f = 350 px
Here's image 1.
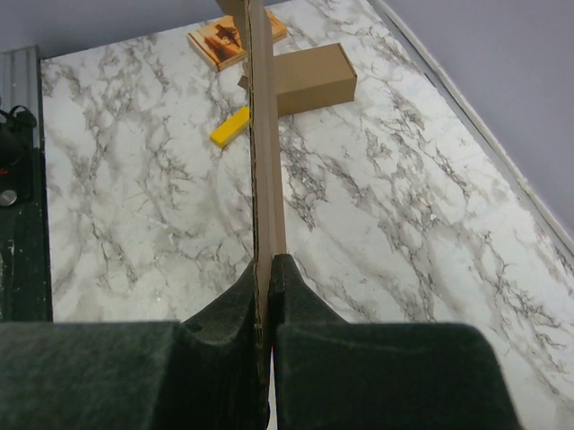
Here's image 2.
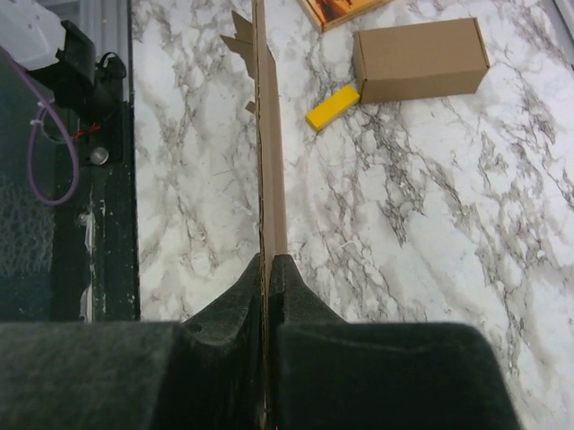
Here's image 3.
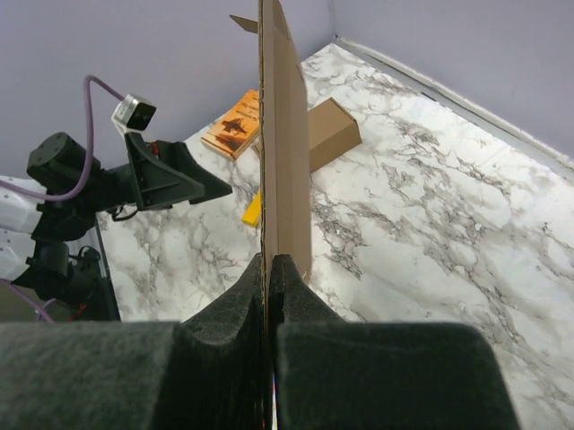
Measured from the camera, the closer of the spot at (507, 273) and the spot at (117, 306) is the spot at (507, 273).
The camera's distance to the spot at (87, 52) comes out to 679 millimetres.
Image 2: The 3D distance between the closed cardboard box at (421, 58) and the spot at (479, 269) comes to 310 millimetres.
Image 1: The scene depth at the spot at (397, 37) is 727 millimetres.
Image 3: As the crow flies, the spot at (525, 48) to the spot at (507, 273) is 316 millimetres.
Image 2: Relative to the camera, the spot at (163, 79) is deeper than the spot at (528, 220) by 110 millimetres.
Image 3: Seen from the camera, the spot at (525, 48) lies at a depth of 491 millimetres.
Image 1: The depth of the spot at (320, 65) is 614 millimetres.
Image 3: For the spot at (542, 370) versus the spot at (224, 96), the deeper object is the spot at (224, 96).
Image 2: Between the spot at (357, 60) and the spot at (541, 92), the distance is 288 millimetres.
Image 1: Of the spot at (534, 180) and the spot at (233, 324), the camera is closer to the spot at (233, 324).
